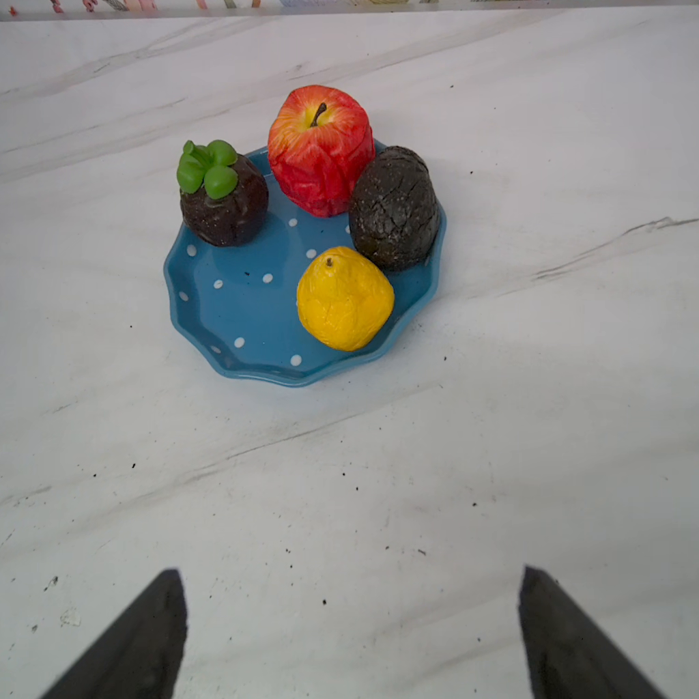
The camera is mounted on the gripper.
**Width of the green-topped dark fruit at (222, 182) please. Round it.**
2 in

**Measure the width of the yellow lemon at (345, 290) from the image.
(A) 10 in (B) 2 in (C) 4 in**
B

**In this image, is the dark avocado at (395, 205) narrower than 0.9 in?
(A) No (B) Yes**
A

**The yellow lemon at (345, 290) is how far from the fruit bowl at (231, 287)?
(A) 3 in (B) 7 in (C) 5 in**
C

